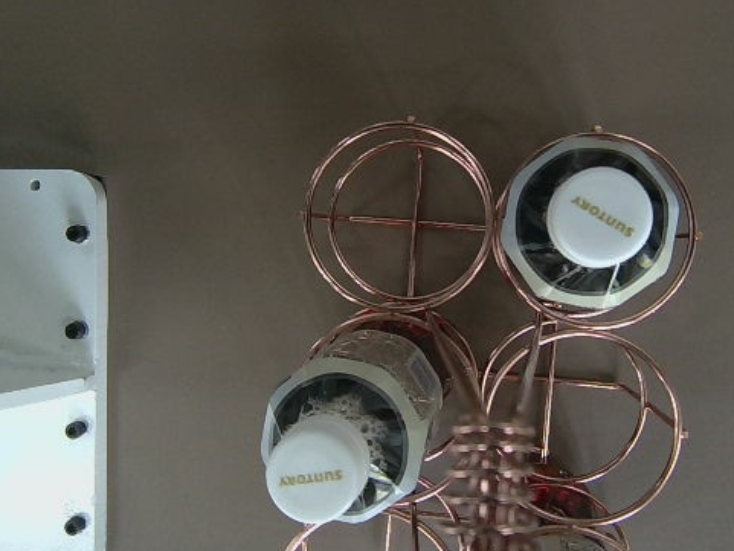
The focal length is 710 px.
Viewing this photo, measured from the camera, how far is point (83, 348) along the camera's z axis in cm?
45.6

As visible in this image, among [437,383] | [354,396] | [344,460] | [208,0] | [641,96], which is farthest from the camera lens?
[208,0]

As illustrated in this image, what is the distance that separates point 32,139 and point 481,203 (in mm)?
288

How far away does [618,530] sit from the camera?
41.8cm

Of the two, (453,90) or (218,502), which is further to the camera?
(218,502)

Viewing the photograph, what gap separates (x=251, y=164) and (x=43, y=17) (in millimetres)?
165

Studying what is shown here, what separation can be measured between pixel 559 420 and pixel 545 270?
206mm

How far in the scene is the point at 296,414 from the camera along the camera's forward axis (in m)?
0.260

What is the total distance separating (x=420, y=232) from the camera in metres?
0.431

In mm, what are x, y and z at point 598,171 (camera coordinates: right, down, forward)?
(70, -31, 208)

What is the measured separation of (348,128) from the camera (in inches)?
17.10

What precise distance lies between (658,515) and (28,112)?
18.26 inches

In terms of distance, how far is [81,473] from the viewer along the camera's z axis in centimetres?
46.1

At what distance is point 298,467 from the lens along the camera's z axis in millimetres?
226

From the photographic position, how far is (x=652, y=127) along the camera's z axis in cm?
40.7

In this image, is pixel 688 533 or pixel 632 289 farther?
pixel 688 533

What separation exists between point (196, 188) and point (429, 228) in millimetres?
148

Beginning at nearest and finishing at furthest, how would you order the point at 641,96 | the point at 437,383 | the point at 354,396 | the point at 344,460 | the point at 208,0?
1. the point at 344,460
2. the point at 354,396
3. the point at 437,383
4. the point at 641,96
5. the point at 208,0

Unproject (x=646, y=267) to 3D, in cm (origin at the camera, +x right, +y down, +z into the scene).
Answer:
(9.6, -0.3, 23.9)

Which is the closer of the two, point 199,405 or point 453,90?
point 453,90

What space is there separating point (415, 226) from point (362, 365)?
0.558 ft

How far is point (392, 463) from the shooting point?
25.5cm

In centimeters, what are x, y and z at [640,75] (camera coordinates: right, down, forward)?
(16.2, -11.8, 40.7)
